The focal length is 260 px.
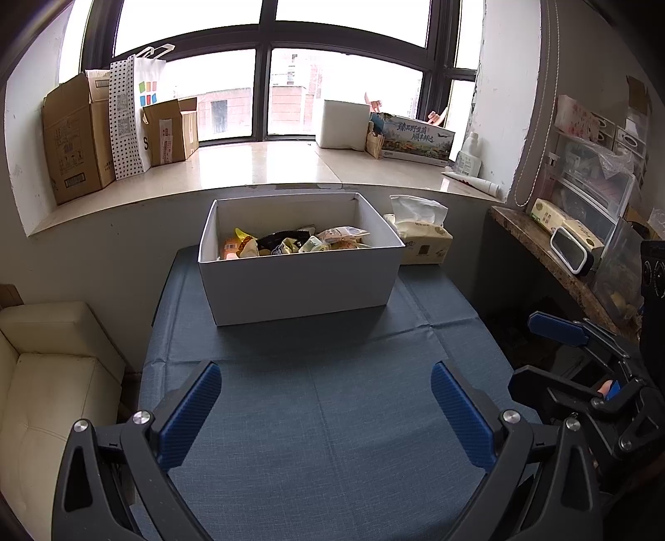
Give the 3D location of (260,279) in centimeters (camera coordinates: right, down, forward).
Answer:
(-8.8, -1.3, 32.7)

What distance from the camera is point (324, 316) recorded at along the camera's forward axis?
40.4 cm

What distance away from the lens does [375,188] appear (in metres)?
0.535

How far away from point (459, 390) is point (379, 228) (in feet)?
1.231

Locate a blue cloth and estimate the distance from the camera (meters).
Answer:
(332, 395), 0.306 meters

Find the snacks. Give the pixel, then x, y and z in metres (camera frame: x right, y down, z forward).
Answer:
(290, 242), at (-0.055, -0.067, 0.367)

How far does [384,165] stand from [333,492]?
0.785m

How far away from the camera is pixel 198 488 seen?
190 millimetres

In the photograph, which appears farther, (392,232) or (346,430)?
(392,232)

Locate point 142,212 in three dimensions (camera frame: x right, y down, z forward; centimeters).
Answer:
(-39.9, -16.5, 42.6)

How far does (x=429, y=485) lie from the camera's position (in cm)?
21.7

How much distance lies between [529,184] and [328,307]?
2.462ft

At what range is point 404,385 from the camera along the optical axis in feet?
1.061

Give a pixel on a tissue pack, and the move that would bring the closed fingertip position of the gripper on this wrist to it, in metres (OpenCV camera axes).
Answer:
(424, 241), offset (0.196, -0.132, 0.361)

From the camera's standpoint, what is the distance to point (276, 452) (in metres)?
0.242

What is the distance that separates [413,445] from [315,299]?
246 mm

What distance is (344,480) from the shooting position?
22.4 centimetres

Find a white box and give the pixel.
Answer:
[299,283]

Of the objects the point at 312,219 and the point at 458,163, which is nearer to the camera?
the point at 312,219

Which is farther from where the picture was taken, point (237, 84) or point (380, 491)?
point (237, 84)

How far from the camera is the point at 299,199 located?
0.476 meters
